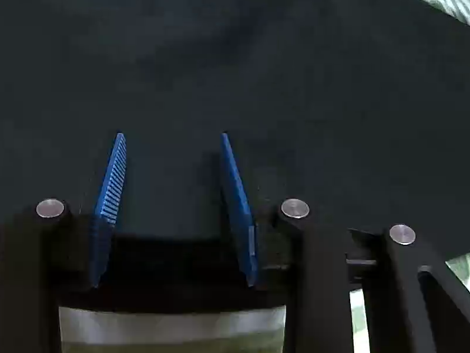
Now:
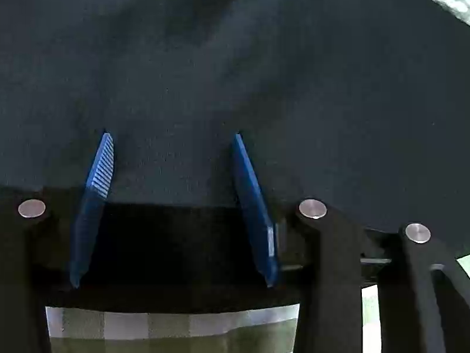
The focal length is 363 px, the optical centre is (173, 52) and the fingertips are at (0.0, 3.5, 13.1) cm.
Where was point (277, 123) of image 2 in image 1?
[283, 138]
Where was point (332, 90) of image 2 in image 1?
[339, 107]
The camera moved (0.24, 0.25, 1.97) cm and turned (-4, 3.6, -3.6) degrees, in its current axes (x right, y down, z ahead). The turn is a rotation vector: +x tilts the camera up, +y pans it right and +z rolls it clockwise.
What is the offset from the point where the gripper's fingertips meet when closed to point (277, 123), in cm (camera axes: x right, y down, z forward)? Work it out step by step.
Match in image 1: (283, 138)
Lens distortion: too large to triangulate
Depth by eye ~ 14.5 cm
Right of the camera ~ 4.3 cm
Down from the camera ~ 3.0 cm
From the fingertips = (right, down, depth) - fingertips = (4.3, 3.0, 14.5) - (0.0, 3.5, 13.1) = (4.3, -0.5, 1.4) cm
Between the fingers? maybe
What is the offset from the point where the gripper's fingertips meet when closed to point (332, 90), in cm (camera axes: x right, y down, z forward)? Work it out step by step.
Match in image 1: (339, 107)
Lens distortion: too large to triangulate
Depth by eye ~ 16.1 cm
Right of the camera ~ 7.6 cm
Down from the camera ~ 1.8 cm
From the fingertips = (right, down, depth) - fingertips = (7.6, 1.8, 16.1) - (0.0, 3.5, 13.1) = (7.6, -1.7, 3.0) cm
Between the fingers? no
